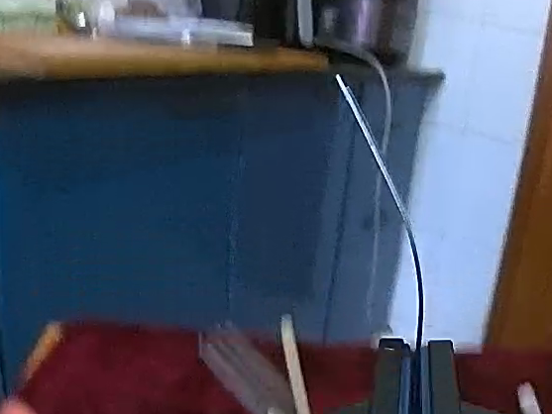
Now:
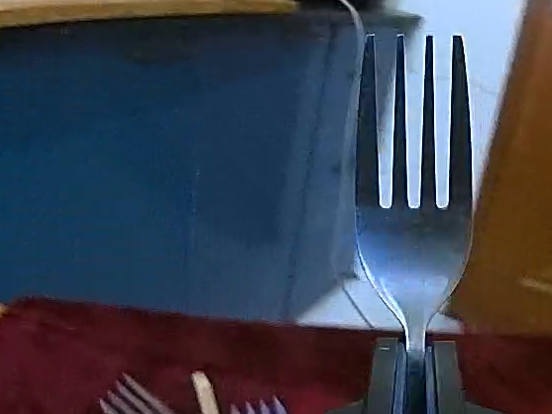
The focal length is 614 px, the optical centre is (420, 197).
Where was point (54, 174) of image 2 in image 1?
[102, 217]
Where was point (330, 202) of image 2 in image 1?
[363, 254]
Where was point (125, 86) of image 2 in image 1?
[168, 136]
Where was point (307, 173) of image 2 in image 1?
[340, 225]
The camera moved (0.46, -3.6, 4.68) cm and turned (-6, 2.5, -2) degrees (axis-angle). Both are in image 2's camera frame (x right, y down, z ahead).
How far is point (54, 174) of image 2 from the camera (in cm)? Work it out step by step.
Match in image 1: (102, 217)
Lens distortion: too large to triangulate
Depth by eye ≈ 65.6 cm
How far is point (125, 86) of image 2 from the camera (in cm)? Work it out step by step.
Match in image 1: (168, 136)
Lens distortion: too large to triangulate
Depth by eye ≈ 73.0 cm
